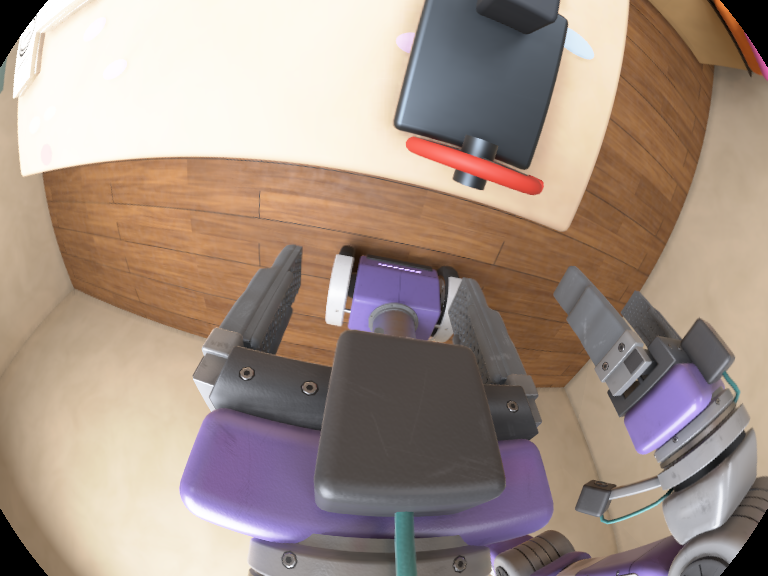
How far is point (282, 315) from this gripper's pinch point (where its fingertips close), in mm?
61

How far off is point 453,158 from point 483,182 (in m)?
0.07

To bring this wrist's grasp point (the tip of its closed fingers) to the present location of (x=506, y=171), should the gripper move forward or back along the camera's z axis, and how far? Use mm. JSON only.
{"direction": "forward", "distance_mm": 23}

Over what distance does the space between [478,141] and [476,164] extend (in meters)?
0.06

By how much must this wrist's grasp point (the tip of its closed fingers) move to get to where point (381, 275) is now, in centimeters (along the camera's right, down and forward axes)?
(-0.8, -4.5, 89.9)

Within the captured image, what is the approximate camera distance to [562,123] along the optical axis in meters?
0.30

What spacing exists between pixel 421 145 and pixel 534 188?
0.346 feet

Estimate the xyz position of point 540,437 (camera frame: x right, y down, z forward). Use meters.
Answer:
(1.189, 1.136, 1.562)

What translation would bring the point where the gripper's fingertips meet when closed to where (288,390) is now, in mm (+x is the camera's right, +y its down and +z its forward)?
(-22, 31, -96)

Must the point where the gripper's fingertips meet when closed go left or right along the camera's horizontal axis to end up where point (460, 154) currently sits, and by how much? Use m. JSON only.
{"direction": "right", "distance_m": 0.062}

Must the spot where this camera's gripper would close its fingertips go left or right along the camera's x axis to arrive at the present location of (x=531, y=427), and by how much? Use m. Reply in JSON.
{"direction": "right", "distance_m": 0.047}

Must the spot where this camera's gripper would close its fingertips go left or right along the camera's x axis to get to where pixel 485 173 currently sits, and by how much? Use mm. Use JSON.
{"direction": "right", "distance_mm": 81}

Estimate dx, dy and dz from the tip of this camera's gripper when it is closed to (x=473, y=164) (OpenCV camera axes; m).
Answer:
(0.071, -0.091, 0.024)

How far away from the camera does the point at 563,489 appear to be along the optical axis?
3.899 ft

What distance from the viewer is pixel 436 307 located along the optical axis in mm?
1022

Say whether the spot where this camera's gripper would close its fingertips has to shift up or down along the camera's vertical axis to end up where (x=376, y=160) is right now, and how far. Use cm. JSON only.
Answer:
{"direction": "up", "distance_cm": 18.4}

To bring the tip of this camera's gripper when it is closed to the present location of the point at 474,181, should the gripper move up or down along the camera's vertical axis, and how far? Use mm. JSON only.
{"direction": "up", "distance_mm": 101}

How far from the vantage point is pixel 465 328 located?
0.14 m

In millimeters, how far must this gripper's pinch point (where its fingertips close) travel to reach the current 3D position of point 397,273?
925

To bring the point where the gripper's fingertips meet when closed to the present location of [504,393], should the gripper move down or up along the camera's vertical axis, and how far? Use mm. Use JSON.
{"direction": "down", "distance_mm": 38}
